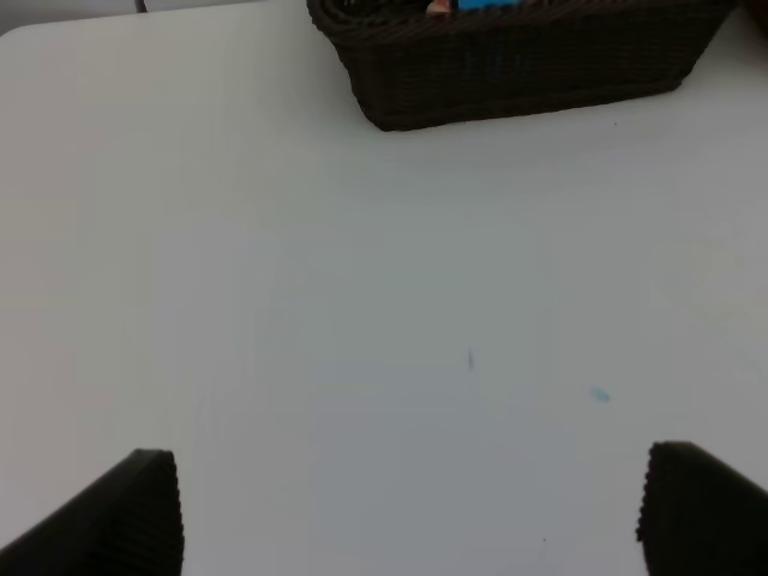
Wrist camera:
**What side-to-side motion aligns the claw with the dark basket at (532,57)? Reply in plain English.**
Approximately 8.6 cm right.

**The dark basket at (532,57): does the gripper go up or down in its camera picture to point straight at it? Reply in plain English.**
In the picture, up.

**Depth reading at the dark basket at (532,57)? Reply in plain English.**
About 45.0 cm.

